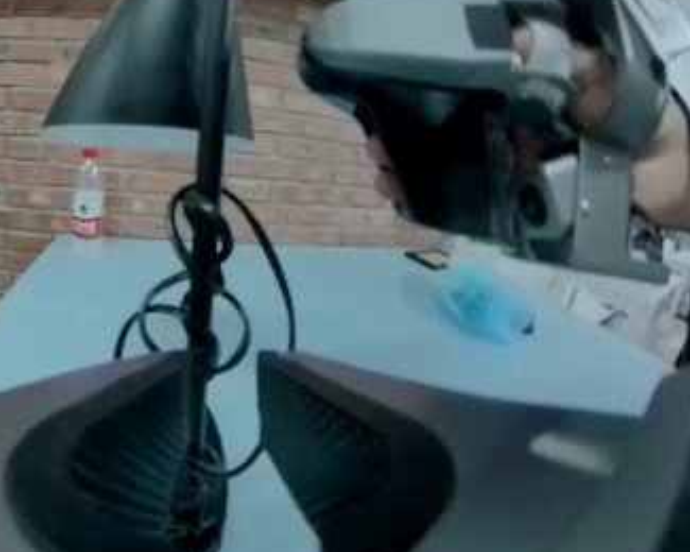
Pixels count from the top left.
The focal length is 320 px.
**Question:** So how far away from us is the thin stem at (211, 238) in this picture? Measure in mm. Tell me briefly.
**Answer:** Along the camera's viewing axis, the thin stem at (211, 238) is 122 mm out.

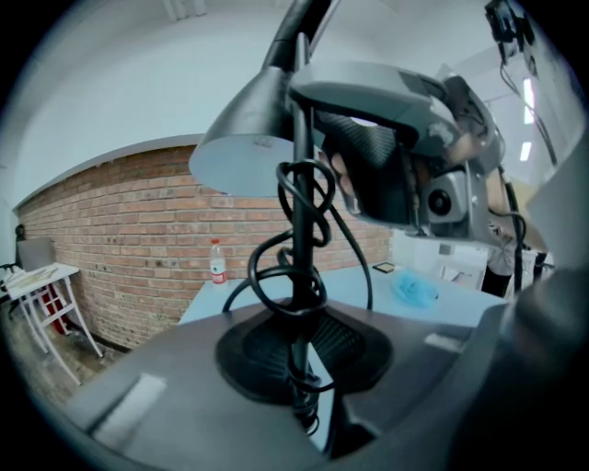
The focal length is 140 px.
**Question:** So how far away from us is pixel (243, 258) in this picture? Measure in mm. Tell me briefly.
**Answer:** Along the camera's viewing axis, pixel (243, 258) is 664 mm out.

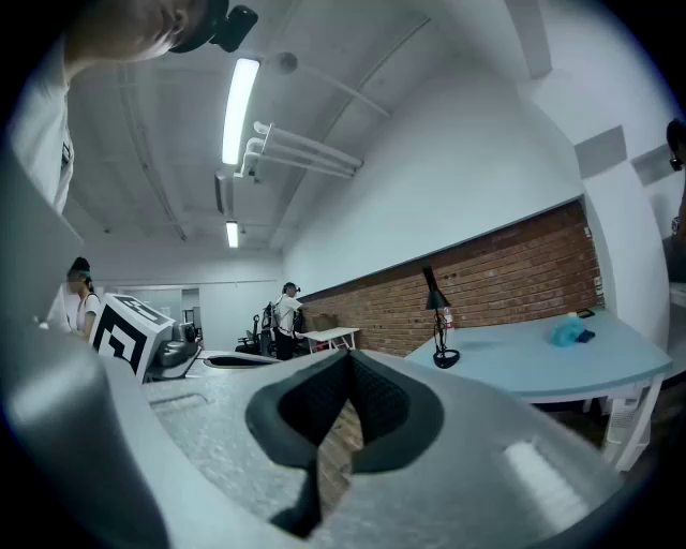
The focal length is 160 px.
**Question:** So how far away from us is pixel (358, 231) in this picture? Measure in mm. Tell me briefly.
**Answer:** Along the camera's viewing axis, pixel (358, 231) is 1929 mm out.

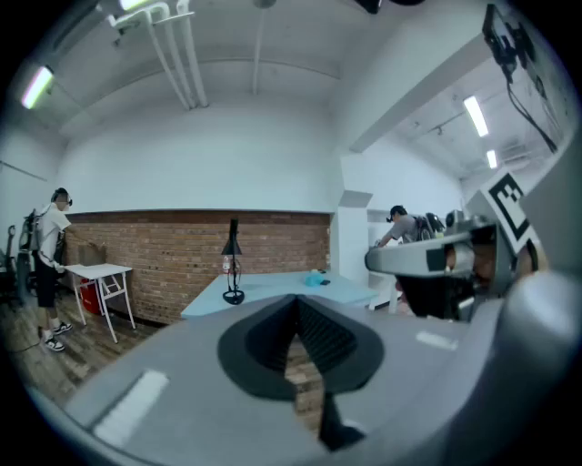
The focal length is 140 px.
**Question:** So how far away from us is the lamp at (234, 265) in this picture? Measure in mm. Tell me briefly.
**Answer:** Along the camera's viewing axis, the lamp at (234, 265) is 755 mm out.

